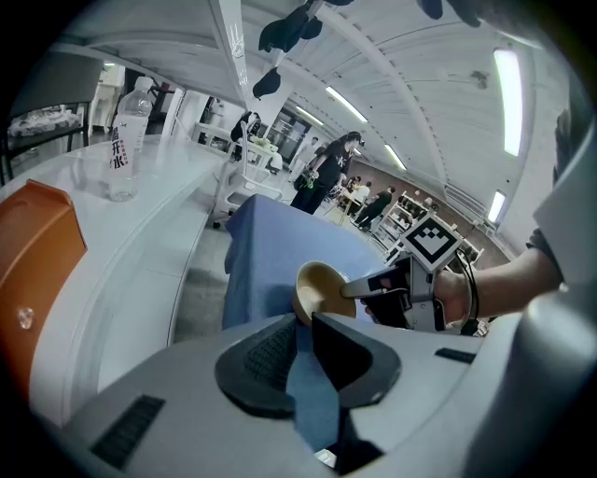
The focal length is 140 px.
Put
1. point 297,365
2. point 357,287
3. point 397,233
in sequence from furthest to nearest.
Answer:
point 397,233 → point 357,287 → point 297,365

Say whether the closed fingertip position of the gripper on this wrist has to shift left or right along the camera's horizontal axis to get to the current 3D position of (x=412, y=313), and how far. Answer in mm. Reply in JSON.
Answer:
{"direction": "right", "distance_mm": 140}

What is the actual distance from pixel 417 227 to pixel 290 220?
1.153ft

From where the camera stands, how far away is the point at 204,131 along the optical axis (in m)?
0.95

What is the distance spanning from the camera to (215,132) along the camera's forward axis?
98.9 cm

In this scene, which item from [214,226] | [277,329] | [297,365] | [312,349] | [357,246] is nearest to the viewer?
[277,329]

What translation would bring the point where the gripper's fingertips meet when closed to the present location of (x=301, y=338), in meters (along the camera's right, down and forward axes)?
(-0.006, 0.080, 0.064)

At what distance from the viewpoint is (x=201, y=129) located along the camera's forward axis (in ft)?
3.04

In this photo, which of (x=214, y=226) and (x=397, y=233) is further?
(x=397, y=233)

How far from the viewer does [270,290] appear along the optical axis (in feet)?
0.70

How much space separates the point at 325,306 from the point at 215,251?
1035 millimetres

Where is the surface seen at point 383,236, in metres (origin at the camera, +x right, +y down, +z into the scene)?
(2.795, -0.195, 4.305)

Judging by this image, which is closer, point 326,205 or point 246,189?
point 246,189

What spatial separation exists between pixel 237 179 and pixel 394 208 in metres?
4.97

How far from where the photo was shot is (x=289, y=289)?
9.27 inches

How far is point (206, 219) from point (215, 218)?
0.36m

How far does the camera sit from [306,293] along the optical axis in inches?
9.19

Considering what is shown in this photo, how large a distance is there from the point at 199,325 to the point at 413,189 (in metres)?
5.67

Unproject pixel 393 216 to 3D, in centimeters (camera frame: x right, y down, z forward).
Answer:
(311.8, -88.8, 418.7)

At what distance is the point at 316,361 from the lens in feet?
0.51

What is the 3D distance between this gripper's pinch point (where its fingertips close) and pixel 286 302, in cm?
11.3

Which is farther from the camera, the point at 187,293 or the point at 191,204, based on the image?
the point at 191,204

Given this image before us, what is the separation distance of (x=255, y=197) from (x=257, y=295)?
358 millimetres

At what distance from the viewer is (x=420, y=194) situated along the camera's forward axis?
3.50 meters

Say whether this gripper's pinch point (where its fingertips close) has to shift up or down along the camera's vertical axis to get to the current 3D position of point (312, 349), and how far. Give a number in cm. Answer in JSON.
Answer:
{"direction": "down", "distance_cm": 9.5}

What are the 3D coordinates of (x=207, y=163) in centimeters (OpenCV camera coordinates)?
(-45.8, -38.9, 56.7)

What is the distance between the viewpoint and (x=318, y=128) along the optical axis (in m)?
4.38
